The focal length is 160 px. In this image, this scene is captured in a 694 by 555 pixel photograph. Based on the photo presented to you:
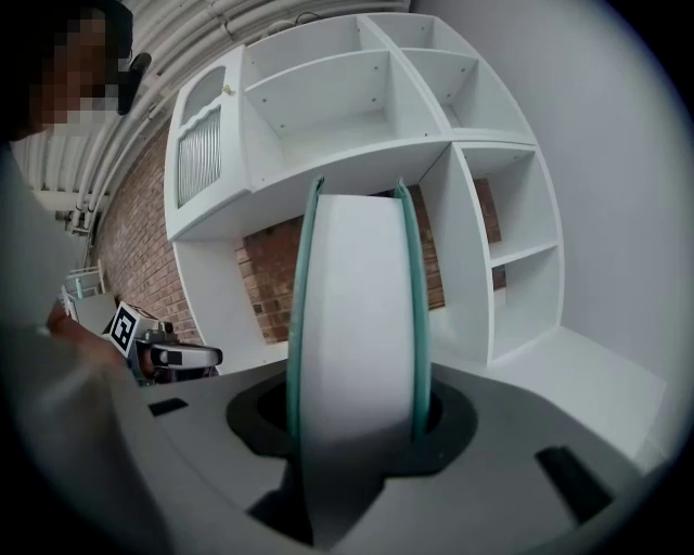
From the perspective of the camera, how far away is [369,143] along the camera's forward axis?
0.46 metres

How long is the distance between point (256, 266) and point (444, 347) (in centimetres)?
75.0

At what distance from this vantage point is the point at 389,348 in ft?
0.22

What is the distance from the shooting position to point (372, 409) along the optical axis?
0.06 m

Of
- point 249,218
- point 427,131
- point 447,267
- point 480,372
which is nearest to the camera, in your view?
point 427,131

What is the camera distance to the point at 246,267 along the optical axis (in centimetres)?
62.3

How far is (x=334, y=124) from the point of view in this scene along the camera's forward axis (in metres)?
0.45

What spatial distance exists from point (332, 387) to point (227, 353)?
531 millimetres

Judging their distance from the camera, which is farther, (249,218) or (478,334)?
(249,218)

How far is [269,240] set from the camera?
598mm

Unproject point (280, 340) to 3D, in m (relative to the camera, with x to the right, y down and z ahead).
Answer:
(-0.313, 0.287, 0.672)

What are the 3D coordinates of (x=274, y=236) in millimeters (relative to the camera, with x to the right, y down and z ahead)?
(-293, -155, 595)

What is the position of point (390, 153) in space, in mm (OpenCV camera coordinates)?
(77, -236, 266)

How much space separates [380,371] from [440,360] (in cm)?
46.8

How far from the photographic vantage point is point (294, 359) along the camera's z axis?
6.1 cm

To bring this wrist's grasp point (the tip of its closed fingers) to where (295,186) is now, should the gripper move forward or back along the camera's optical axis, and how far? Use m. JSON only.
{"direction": "forward", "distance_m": 0.205}

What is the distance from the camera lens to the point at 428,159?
1.007 feet

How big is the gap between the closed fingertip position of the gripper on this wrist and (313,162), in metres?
0.31

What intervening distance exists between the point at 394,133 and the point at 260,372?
662 millimetres

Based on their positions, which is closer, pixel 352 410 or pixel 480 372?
pixel 352 410

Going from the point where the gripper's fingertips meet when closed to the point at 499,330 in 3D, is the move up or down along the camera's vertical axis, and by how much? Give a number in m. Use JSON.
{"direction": "down", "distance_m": 0.110}

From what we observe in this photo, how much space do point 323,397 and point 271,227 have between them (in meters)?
0.65

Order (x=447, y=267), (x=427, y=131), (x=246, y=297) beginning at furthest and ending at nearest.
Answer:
(x=246, y=297)
(x=447, y=267)
(x=427, y=131)

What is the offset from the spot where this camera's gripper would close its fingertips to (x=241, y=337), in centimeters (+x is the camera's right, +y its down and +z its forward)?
(-36.2, 15.3, 37.0)

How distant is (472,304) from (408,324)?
385 millimetres

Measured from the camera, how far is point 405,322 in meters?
0.07

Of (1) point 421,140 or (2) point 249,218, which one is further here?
(2) point 249,218
